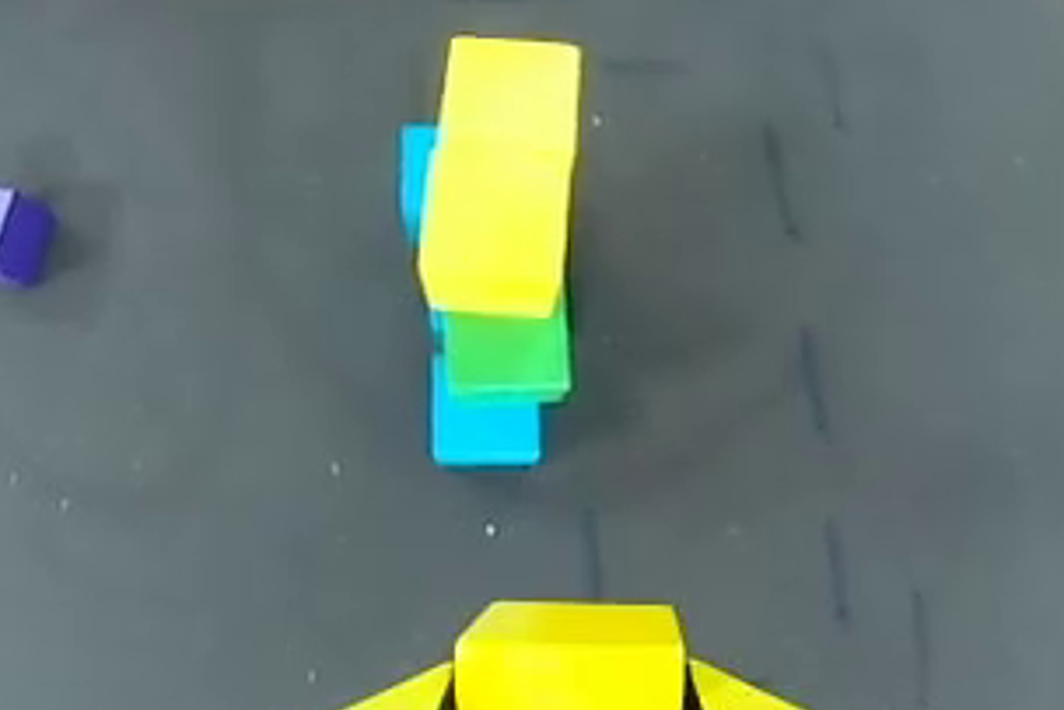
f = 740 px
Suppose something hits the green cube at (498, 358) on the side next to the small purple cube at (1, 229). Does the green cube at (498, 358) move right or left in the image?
right
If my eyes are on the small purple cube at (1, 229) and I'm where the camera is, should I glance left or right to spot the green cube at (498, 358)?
right
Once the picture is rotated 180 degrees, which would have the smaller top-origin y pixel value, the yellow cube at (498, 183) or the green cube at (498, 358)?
the green cube
